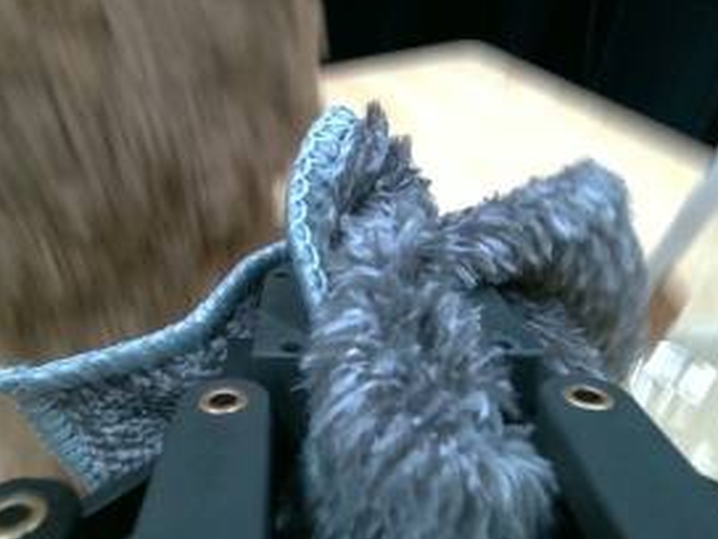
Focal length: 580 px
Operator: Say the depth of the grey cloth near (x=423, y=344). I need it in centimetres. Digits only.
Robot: 7.9
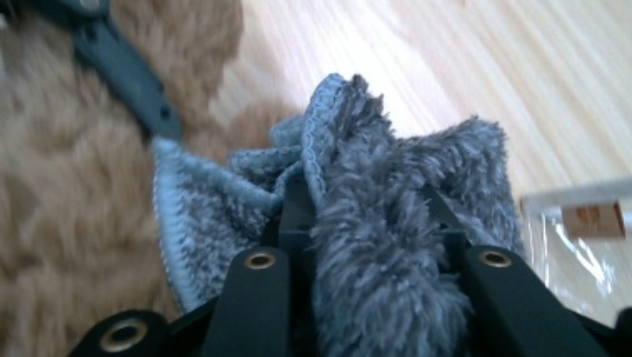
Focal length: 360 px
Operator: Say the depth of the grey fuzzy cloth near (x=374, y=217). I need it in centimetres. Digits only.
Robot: 7.8
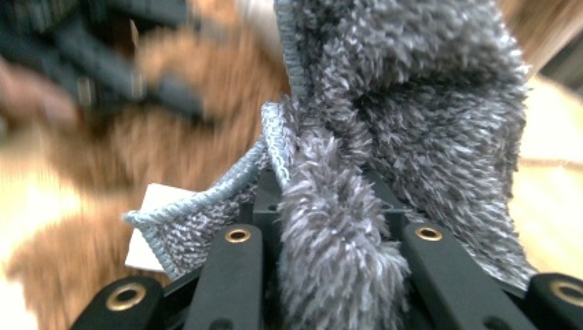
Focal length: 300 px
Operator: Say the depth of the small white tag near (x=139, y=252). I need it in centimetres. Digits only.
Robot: 17.9
